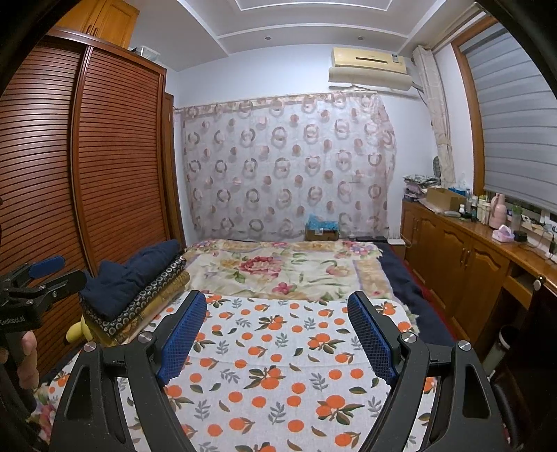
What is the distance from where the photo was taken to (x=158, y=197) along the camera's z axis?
1209 millimetres

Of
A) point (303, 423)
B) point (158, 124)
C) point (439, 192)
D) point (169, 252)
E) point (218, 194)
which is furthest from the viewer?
point (218, 194)

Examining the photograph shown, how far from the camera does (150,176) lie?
1108 mm

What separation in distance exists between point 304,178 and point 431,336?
1710 millimetres

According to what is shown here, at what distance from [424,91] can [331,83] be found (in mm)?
919

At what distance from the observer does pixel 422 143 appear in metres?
1.65

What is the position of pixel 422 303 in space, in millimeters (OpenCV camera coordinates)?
(590, 269, 721)

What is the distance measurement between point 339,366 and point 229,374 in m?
0.18

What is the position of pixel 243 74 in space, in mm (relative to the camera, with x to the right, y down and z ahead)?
(-350, -1637, 1716)

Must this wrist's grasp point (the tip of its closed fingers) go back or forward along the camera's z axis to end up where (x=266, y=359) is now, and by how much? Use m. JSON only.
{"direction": "forward", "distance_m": 0.187}

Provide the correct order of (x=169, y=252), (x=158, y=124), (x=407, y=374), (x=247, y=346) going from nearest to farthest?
(x=407, y=374), (x=247, y=346), (x=169, y=252), (x=158, y=124)

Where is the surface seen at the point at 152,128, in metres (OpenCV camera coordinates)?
(-0.771, -0.667, 1.045)

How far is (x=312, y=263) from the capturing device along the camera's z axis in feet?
3.94

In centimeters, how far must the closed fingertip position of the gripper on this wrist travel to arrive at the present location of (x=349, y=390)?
25.2

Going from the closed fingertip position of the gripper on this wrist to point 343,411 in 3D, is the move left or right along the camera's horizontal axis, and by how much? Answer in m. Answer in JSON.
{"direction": "right", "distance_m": 0.089}

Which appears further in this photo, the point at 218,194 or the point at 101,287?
the point at 218,194

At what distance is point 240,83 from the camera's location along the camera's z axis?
1.75 meters

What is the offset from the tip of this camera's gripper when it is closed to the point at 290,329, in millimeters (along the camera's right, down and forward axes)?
(22, 141, 264)

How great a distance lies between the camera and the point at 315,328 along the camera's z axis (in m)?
0.40

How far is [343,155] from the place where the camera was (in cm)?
184.6

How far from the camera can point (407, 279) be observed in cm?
93.7

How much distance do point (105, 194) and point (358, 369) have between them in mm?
1130

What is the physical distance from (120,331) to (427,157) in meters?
2.45

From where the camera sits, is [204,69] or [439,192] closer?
[439,192]

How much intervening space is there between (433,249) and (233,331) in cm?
159.2

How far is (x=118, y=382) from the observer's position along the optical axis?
227 millimetres
